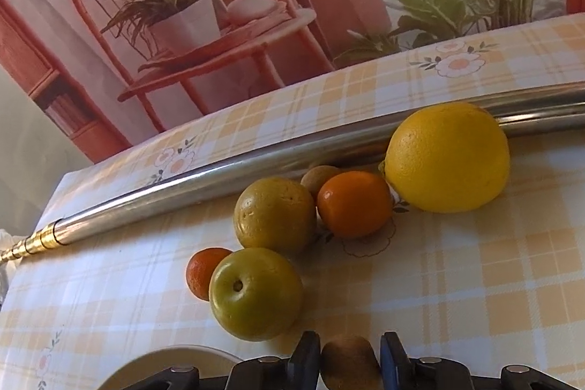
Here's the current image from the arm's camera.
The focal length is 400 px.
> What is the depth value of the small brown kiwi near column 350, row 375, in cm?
12.8
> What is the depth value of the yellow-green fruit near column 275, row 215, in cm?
20.3
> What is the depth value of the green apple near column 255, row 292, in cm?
18.0
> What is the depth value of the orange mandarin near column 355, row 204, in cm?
20.3
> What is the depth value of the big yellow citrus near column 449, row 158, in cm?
17.3
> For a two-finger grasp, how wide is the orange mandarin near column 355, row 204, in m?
0.038
